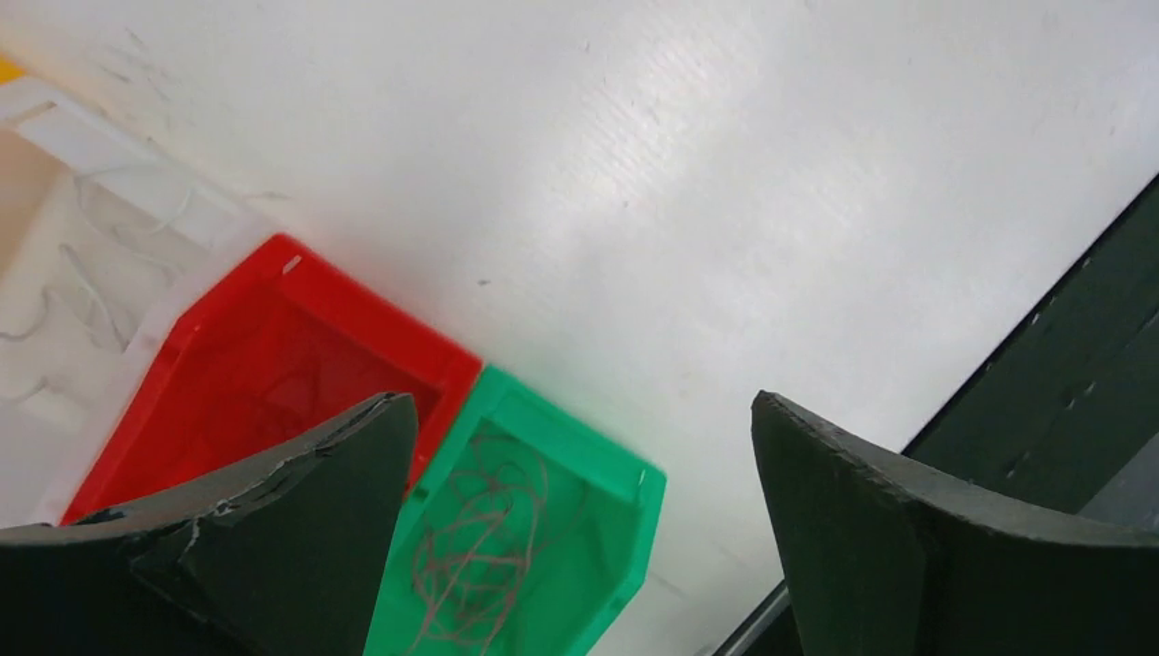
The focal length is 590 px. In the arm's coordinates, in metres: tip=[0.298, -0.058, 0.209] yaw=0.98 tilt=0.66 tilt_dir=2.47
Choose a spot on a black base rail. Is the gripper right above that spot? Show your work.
Black base rail: pixel (1080, 383)
Where the gripper would land: (562, 297)
Offset right in the image ≈ 0.337 m
Offset up in the image ≈ -0.058 m
Image right, in the arm's axes = (cos(yaw), sin(yaw)) = (cos(0.98), sin(0.98)) = (0.557, 0.830)
Image up, in the arm's axes = (-sin(yaw), cos(yaw)) = (-0.830, 0.557)
Move = offset right · image right + offset up · image up = 0.337 · (0.557, 0.830) + (-0.058) · (-0.830, 0.557) = (0.236, 0.247) m
Target = tip + move = (0.298, -0.058) + (0.236, 0.247) = (0.534, 0.189) m
Length of the move = √(0.236² + 0.247²) = 0.342 m
Lined up (within 0.02 m)? 0.342 ≥ 0.02, so no
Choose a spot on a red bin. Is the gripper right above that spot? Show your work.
Red bin: pixel (376, 308)
Where the gripper would land: (562, 297)
Offset right in the image ≈ -0.093 m
Offset up in the image ≈ 0.003 m
Image right, in the arm's axes = (cos(yaw), sin(yaw)) = (cos(0.98), sin(0.98)) = (0.557, 0.830)
Image up, in the arm's axes = (-sin(yaw), cos(yaw)) = (-0.830, 0.557)
Move = offset right · image right + offset up · image up = -0.093 · (0.557, 0.830) + 0.003 · (-0.830, 0.557) = (-0.054, -0.076) m
Target = tip + move = (0.298, -0.058) + (-0.054, -0.076) = (0.244, -0.134) m
Length of the move = √((-0.054)² + (-0.076)²) = 0.093 m
Lined up (within 0.02 m)? 0.093 ≥ 0.02, so no
